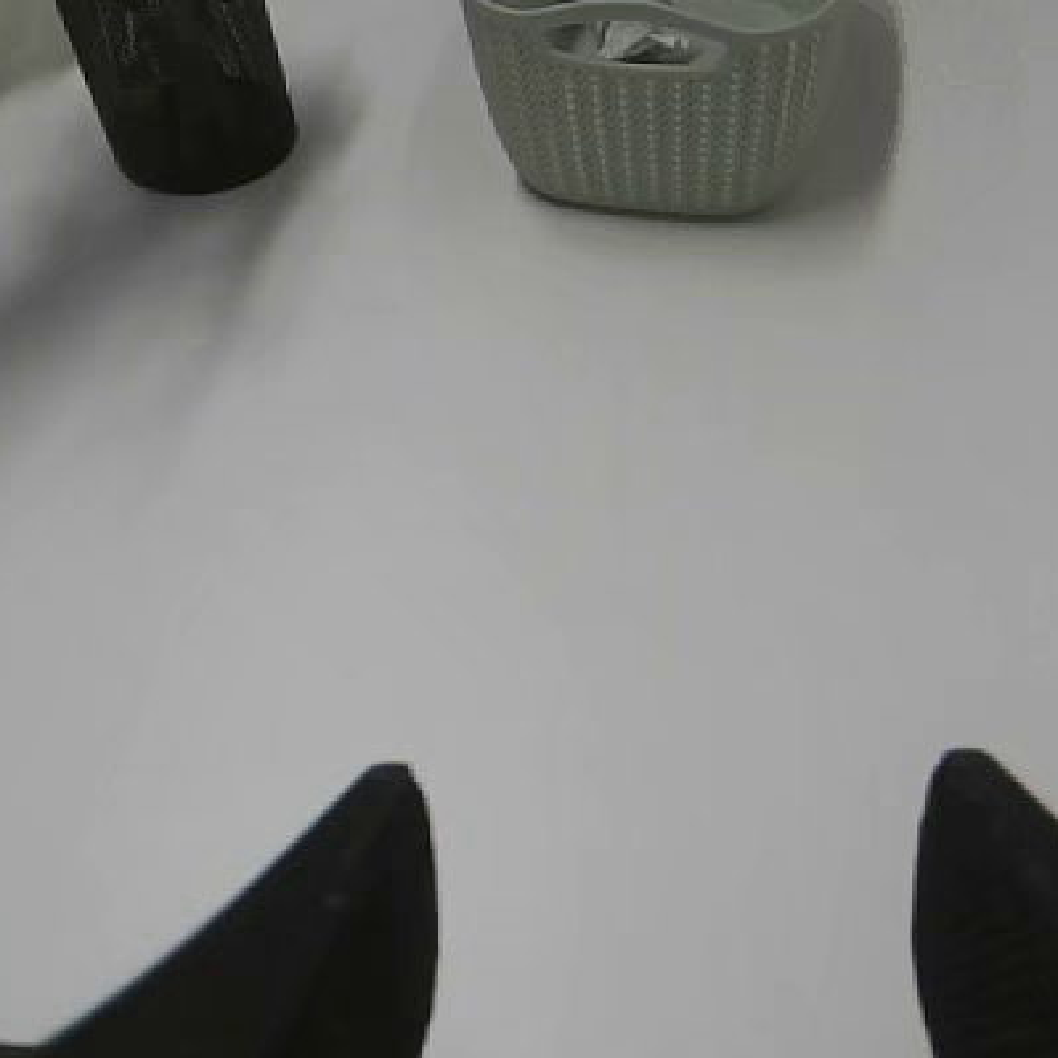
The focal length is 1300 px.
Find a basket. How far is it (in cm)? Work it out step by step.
Position in the image: (704, 139)
Edge pixels: (489, 108), (828, 108)
Size in the image = 828 − 489 = 339 px
True size ≈ 13.2 cm
Depth = focal length × true size / size in the image = 1300 × 13.2 / 339 = 50.6 cm
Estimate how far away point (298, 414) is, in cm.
46.1
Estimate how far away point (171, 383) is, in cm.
47.1
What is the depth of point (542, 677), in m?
0.390
